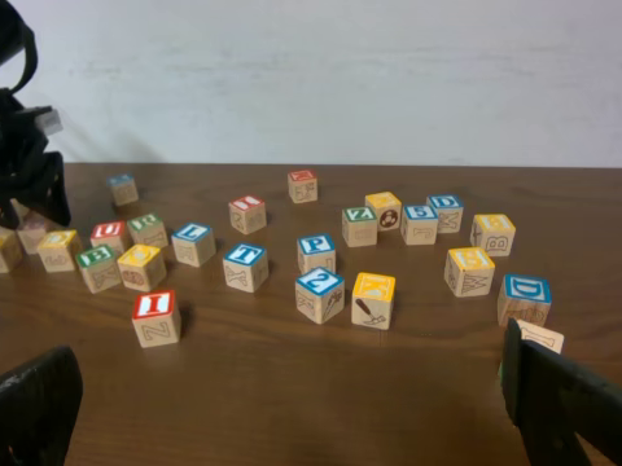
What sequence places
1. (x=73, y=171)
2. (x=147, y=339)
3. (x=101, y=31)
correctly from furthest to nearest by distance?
(x=73, y=171), (x=101, y=31), (x=147, y=339)

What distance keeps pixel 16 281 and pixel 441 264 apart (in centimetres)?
41.7

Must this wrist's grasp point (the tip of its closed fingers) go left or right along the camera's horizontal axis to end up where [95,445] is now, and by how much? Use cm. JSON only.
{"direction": "left", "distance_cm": 13.0}

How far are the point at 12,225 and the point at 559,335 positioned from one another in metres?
0.500

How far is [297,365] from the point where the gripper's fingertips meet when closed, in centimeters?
22.2

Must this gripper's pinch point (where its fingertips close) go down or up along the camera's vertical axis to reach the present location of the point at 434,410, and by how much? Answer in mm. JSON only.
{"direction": "down", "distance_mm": 81}

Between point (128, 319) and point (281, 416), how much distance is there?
165 mm

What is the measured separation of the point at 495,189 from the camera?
21.23 inches

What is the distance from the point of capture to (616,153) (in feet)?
1.887

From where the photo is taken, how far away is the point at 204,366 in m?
0.308

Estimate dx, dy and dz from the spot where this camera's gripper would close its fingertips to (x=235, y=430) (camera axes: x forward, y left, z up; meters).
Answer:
(0.169, 0.043, -0.091)

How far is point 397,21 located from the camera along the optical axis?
0.519 metres

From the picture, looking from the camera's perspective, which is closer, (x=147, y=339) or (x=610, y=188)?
(x=147, y=339)

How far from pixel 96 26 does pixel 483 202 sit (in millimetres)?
561

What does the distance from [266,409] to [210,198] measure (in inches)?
12.78

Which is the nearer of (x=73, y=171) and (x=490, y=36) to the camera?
(x=490, y=36)

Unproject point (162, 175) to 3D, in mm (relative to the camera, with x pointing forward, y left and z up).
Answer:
(611, 220, 85)

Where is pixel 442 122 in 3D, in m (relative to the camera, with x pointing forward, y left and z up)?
(0.576, -0.177, 0.150)

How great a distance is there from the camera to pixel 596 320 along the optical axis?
13.72 inches

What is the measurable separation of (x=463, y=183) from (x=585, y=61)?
0.654 feet

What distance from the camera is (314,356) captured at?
31.5 centimetres

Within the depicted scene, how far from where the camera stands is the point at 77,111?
24.63 inches

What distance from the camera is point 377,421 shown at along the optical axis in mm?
269

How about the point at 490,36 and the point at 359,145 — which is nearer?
the point at 490,36

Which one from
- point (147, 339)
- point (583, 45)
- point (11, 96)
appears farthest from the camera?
point (583, 45)

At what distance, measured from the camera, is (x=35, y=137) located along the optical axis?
1.281 feet

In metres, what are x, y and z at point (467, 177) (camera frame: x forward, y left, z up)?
(0.570, -0.207, 0.073)
